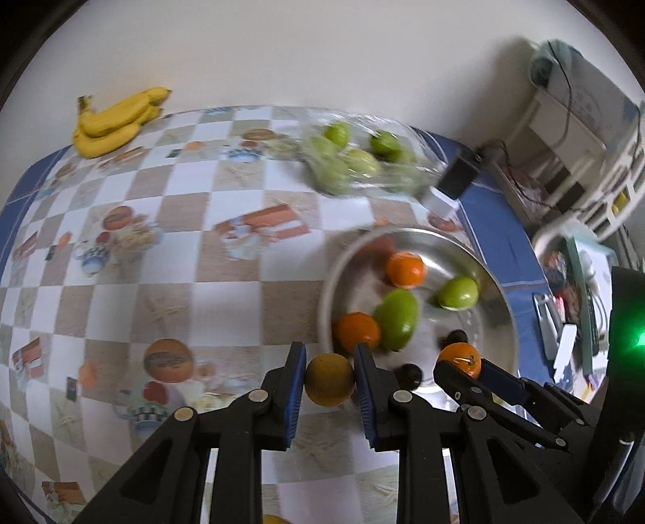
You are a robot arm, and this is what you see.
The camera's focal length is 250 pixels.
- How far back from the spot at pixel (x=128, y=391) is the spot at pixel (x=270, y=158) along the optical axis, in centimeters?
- 15.1 centimeters
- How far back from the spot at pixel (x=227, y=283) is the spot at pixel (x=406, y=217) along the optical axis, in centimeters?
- 8.7 centimeters
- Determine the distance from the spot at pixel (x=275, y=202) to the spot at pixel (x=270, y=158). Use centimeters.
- 8.6 centimeters
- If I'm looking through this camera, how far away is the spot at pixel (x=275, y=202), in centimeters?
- 27.2 centimeters
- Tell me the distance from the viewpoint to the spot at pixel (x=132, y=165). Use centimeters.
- 25.9 centimeters
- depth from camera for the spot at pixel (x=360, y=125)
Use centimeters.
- 31.1 centimeters
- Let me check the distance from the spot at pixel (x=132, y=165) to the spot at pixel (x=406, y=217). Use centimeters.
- 41.7 centimeters
